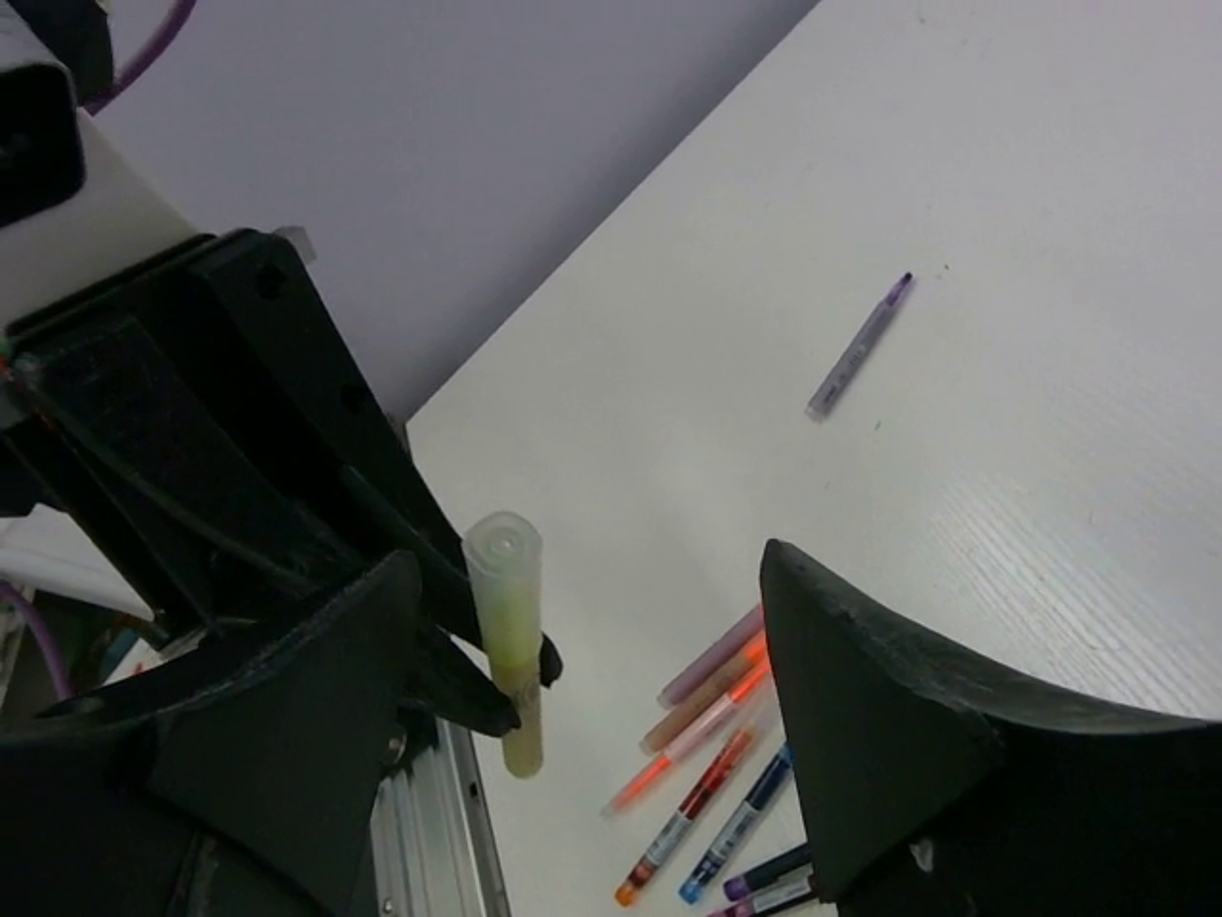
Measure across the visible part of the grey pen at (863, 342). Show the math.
Actual size ≈ 10.3 cm
Endpoints: (812, 417), (910, 274)
Apparent size = √((910 − 812)² + (417 − 274)²) = 173 px
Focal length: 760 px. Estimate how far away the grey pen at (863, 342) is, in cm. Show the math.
Distance = focal length × actual size ÷ apparent size = 760 × 10.3 ÷ 173 = 45.2 cm
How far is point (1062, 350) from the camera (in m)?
0.37
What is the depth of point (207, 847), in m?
0.07
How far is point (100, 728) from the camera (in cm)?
6.3
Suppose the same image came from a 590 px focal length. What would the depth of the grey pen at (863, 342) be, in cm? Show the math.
Distance = focal length × actual size ÷ apparent size = 590 × 10.3 ÷ 173 = 35.1 cm
